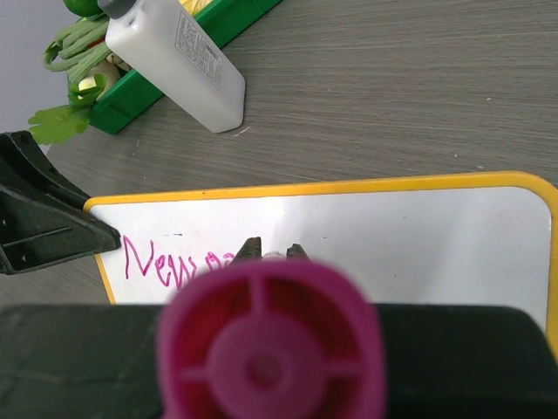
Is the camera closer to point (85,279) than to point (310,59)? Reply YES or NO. NO
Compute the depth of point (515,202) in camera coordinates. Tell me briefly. Roughly 135 millimeters from the viewpoint.
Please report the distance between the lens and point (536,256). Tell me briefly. Its depth is about 138 millimeters.
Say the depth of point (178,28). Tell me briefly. That's 320 millimeters.
